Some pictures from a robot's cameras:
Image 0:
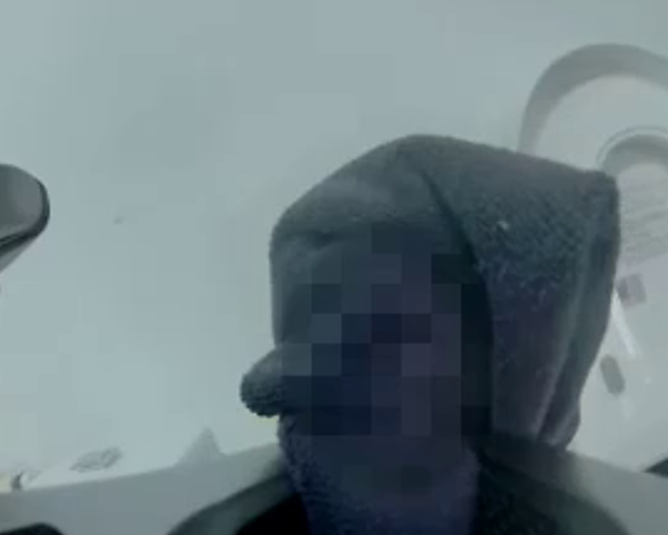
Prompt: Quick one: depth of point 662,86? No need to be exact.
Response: 327 millimeters

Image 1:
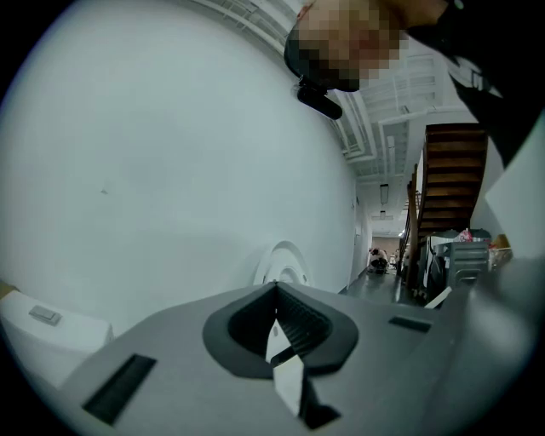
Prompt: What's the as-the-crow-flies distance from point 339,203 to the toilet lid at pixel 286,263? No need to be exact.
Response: 1295 millimeters

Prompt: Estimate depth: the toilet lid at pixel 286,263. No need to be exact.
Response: 585 millimeters

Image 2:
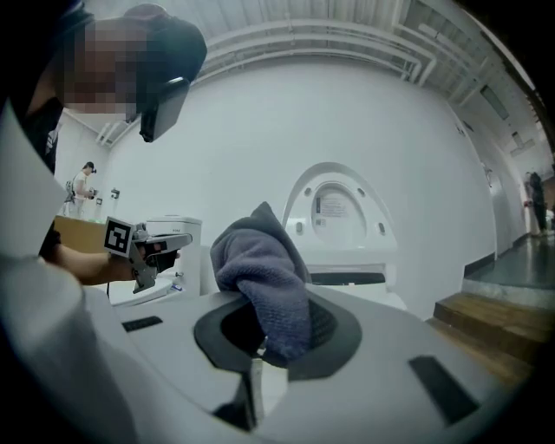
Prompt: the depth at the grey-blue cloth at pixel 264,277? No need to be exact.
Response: 81 millimeters

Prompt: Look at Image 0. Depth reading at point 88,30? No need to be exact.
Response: 555 millimeters

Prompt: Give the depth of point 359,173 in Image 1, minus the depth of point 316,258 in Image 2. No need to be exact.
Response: 2000 millimeters

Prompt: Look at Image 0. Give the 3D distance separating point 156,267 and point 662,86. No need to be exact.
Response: 767 millimeters

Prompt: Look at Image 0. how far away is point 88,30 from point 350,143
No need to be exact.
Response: 526 millimeters

